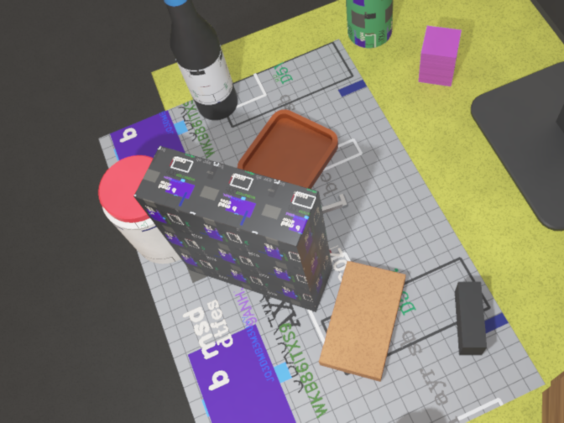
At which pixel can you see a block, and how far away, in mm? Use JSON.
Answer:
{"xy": [439, 55], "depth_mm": 850}

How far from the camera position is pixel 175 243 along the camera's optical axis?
0.743 meters

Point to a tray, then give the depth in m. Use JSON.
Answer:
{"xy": [290, 149], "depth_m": 0.888}

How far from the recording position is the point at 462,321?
72.2 cm

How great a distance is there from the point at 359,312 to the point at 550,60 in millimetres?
459

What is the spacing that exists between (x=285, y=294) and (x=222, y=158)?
0.771ft

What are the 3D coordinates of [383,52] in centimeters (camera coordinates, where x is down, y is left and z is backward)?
(-23.2, -14.9, -94.1)

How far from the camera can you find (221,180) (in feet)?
2.090

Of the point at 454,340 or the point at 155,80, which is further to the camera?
the point at 155,80

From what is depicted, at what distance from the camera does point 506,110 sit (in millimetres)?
862

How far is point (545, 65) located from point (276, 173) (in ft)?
1.339

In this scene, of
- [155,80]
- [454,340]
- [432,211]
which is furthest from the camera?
[155,80]

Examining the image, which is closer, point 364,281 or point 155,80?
point 364,281

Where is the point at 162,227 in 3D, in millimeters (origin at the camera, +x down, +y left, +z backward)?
(17, 128, -702)

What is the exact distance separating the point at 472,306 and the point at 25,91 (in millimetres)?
1627

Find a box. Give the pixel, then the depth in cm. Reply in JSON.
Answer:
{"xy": [362, 321], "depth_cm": 75.6}

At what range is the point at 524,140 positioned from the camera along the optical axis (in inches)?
33.07

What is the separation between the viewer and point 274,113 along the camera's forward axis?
903 millimetres

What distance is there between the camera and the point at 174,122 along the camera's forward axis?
936 millimetres

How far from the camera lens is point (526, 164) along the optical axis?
82.5cm
